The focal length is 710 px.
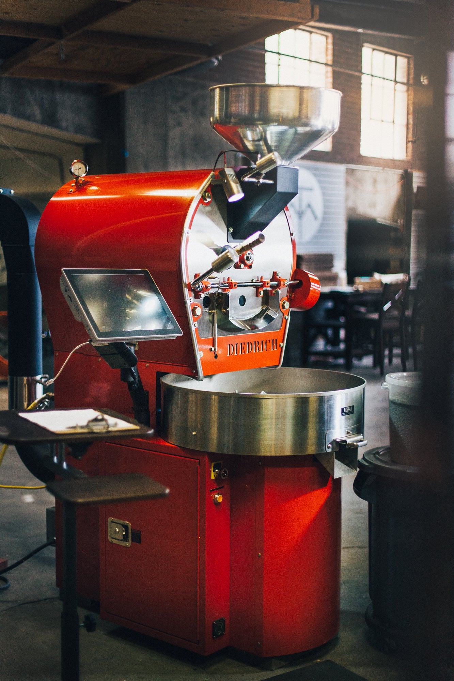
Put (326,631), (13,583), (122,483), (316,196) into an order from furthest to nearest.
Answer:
(316,196), (13,583), (326,631), (122,483)

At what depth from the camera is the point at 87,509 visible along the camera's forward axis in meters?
2.75

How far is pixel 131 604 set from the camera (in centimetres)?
253

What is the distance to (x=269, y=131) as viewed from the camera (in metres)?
2.30

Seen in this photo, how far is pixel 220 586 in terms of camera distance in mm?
2381

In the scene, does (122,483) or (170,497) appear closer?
(122,483)

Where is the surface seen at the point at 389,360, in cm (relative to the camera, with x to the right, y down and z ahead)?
(198, 25, 864)

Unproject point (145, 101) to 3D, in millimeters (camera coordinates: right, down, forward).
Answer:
(-881, -2593, 7699)

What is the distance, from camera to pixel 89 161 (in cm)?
764

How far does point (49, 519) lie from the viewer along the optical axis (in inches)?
127

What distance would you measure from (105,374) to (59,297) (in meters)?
0.35

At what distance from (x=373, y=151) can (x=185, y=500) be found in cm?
1083

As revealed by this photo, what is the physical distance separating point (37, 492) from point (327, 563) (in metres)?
2.42

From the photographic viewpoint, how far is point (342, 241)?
11.5 meters

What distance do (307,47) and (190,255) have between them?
31.0ft

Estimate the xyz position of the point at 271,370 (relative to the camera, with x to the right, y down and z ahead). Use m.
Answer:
(0.19, 0.13, 2.95)

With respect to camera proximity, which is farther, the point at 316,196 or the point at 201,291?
the point at 316,196

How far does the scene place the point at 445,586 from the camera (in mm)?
726

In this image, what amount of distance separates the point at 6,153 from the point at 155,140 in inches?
64.7

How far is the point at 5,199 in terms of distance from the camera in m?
2.96

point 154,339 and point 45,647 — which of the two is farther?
point 45,647

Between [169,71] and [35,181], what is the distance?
2.70 m

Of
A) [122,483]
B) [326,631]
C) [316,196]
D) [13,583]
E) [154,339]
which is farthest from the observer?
[316,196]
